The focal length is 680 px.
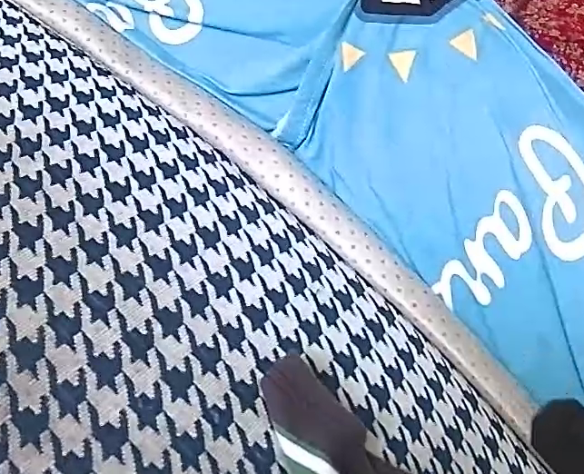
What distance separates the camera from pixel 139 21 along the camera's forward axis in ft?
1.56

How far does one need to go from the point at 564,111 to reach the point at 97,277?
31.4 cm

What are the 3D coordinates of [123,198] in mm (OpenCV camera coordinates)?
(-88, -22, 354)

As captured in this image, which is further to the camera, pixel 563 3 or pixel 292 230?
pixel 563 3

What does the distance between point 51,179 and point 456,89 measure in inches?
10.10

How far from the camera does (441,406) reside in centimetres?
37.8

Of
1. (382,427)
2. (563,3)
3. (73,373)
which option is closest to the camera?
(73,373)

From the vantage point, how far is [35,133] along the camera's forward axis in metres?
0.35

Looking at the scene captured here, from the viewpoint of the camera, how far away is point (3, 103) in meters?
0.36

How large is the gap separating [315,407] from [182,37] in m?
0.29

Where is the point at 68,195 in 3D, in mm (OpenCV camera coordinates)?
(-112, -24, 332)

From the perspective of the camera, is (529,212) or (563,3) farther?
(563,3)

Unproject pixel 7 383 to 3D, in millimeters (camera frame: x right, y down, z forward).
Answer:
(-110, 54, 242)

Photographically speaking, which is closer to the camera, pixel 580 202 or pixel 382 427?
pixel 382 427

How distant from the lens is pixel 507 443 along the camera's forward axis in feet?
1.30

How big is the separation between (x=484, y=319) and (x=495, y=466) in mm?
107

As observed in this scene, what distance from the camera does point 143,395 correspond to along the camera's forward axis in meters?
0.27

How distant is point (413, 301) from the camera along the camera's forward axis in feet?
1.38

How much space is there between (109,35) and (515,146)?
281mm

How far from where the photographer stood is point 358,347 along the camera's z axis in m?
0.37

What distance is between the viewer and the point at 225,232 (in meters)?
0.38

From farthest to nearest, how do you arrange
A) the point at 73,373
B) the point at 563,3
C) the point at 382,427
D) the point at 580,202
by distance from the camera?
the point at 563,3 > the point at 580,202 > the point at 382,427 > the point at 73,373

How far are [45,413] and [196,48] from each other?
0.30m
